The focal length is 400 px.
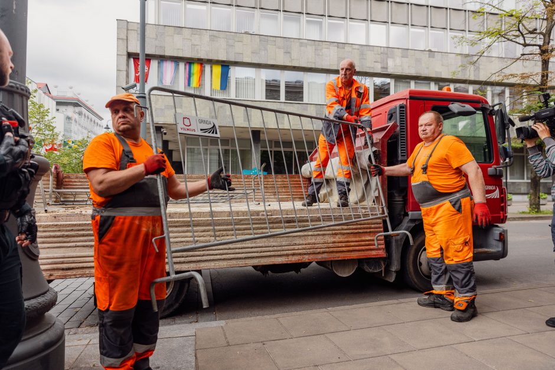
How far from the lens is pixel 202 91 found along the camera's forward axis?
2066 cm

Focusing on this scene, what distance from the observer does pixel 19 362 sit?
86.6 inches

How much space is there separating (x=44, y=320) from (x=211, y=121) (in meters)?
1.75

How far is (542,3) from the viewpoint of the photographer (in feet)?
50.0

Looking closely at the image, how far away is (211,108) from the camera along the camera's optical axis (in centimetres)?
403

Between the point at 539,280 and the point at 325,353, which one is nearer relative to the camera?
the point at 325,353

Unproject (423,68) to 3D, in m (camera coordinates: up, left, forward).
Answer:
(6.94, -8.68, 23.64)

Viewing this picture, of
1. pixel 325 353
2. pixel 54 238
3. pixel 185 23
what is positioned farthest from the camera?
pixel 185 23

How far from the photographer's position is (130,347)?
2.47 meters

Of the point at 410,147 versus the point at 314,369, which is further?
the point at 410,147

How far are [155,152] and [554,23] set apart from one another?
1815cm

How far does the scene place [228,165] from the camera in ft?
13.7

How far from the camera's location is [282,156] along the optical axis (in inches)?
164

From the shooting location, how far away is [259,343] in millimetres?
3219

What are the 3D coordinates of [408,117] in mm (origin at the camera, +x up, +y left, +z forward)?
(826, -1590, 4840)

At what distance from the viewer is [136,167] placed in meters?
2.28

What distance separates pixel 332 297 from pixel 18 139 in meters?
4.33

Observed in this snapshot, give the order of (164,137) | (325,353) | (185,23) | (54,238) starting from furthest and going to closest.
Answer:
1. (185,23)
2. (164,137)
3. (54,238)
4. (325,353)

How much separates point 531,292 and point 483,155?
1769 mm

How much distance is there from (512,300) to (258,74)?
62.2 ft

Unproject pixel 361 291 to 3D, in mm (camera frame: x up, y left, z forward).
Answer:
(-1435, -1136, 5375)

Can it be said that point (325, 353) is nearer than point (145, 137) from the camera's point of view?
Yes

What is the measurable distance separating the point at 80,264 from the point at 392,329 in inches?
112
